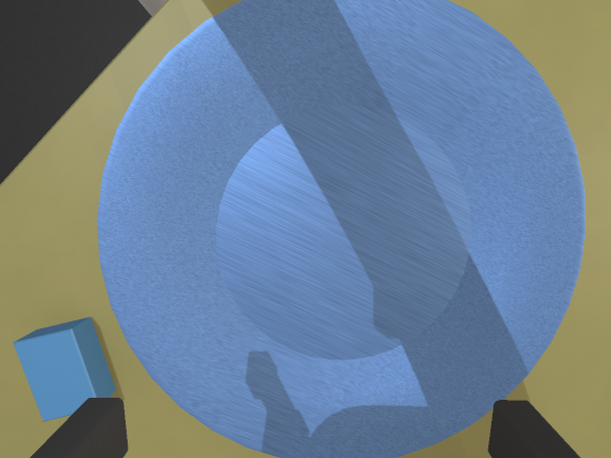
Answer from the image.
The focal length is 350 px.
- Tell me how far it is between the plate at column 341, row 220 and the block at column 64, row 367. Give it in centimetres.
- 17.4 cm
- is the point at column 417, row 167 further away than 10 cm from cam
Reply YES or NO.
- YES
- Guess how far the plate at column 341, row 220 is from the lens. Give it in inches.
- 8.1 in
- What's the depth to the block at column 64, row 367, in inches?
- 7.7 in
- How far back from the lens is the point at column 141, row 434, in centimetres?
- 22.3 cm
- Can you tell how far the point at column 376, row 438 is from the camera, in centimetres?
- 20.6 cm
